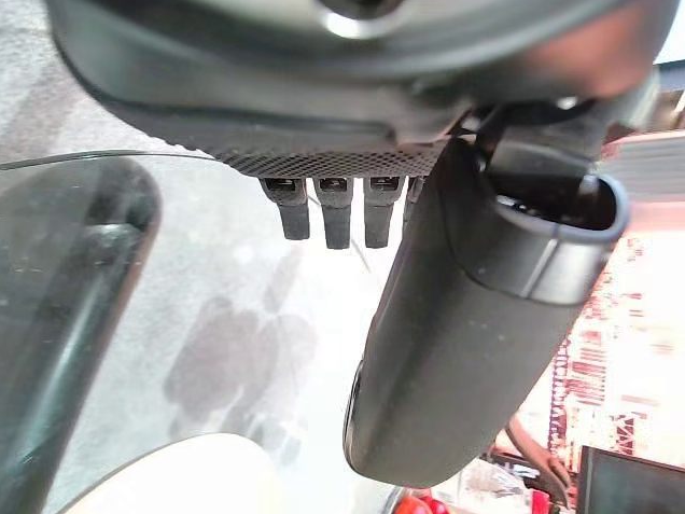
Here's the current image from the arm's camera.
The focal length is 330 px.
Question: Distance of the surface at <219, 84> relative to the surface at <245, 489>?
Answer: 295 mm

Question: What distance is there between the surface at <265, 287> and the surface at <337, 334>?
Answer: 135 mm

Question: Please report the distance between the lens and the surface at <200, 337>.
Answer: 252 mm

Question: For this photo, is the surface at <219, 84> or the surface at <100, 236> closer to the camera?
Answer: the surface at <219, 84>

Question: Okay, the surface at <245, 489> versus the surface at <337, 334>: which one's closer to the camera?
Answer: the surface at <245, 489>

